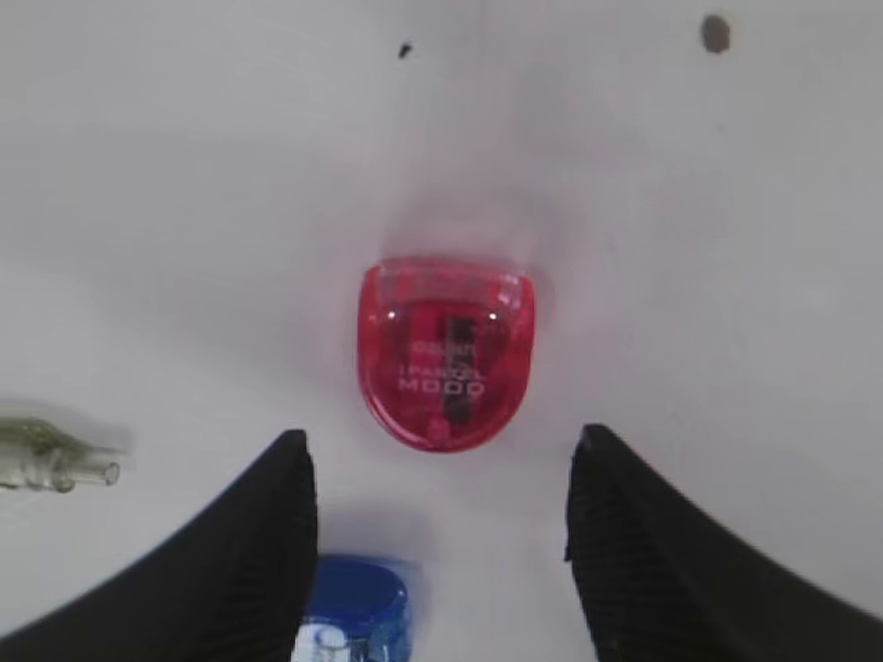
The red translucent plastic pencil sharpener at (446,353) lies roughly 2.2 cm from the fingertips.
